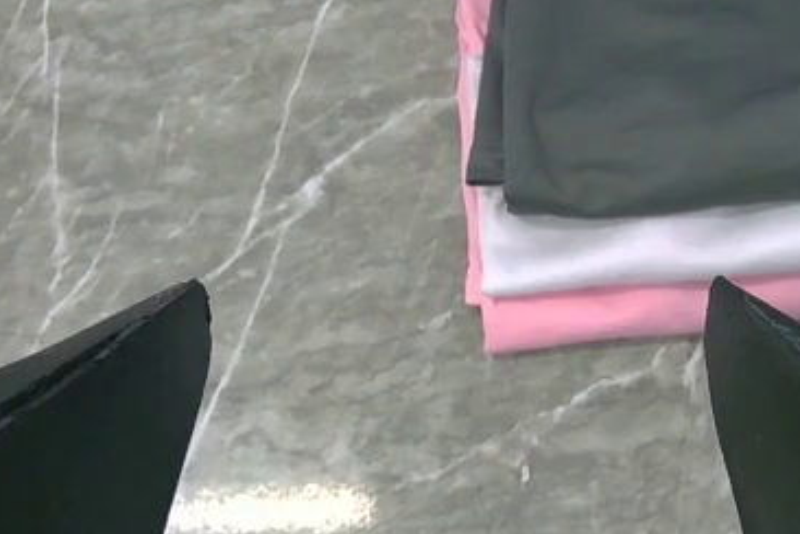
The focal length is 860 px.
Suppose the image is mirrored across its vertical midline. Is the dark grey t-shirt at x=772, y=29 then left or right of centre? Left.
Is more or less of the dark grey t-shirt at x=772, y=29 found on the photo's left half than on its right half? Less.
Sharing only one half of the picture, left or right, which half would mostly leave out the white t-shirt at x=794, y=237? Left.
